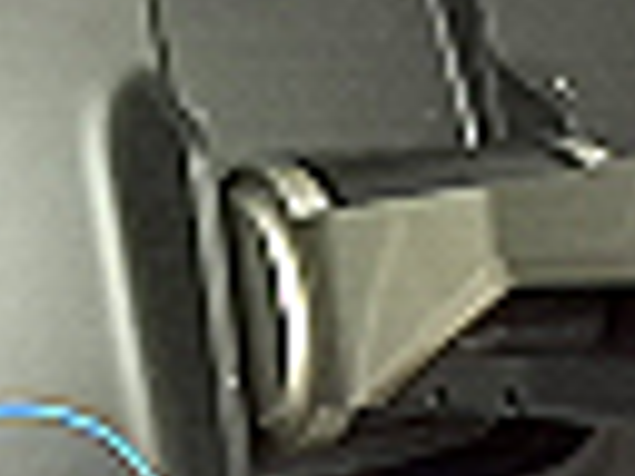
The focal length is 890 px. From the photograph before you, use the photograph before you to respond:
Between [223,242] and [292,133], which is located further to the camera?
[292,133]

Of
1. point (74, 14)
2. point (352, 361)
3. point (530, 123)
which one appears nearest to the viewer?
point (352, 361)

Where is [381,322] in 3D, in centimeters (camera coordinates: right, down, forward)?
(2.2, 3.0, 31.5)

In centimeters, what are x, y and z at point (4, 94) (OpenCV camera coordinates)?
(-14.0, -6.4, 39.7)

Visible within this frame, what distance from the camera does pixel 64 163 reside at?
1.313ft

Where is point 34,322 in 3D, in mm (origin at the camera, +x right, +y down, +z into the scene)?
(-123, 37, 379)

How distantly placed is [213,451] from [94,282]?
92 millimetres

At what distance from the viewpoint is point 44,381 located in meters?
0.374

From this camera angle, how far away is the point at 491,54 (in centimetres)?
51.9

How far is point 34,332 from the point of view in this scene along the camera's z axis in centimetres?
37.8

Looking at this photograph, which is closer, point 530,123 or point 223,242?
point 223,242

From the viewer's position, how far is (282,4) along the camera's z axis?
1.647 ft

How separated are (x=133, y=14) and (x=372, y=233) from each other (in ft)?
0.617

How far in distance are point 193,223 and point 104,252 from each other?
50 millimetres

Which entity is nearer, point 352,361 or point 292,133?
point 352,361

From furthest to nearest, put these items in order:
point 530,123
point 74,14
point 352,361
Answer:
point 530,123
point 74,14
point 352,361

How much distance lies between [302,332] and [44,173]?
0.145 meters

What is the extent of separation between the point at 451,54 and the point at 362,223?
9.68 inches

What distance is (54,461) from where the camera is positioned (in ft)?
1.199

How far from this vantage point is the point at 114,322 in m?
0.392

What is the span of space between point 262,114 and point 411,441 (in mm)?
193

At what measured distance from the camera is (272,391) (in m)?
0.360

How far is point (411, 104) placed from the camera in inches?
20.37
